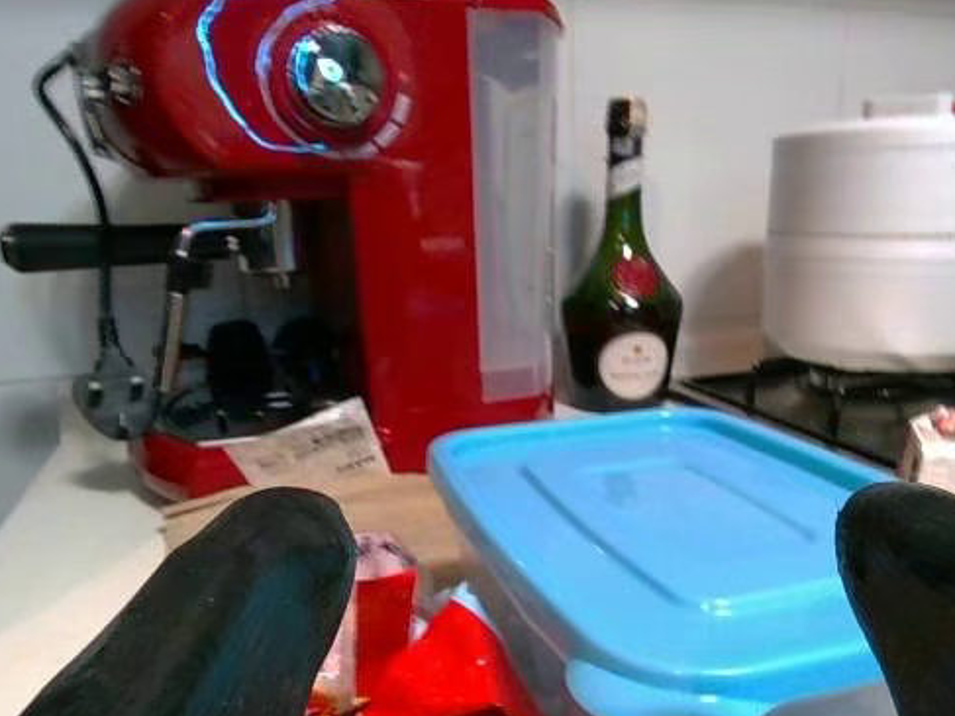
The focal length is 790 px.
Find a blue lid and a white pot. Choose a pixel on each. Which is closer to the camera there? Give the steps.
Blue lid: pixel (659, 540), depth ≈ 21.7 cm
White pot: pixel (904, 175), depth ≈ 54.6 cm
Compare the depths: 21.7 < 54.6
Closer to the camera: blue lid
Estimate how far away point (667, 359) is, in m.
0.664
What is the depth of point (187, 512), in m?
0.440
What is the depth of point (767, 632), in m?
0.169
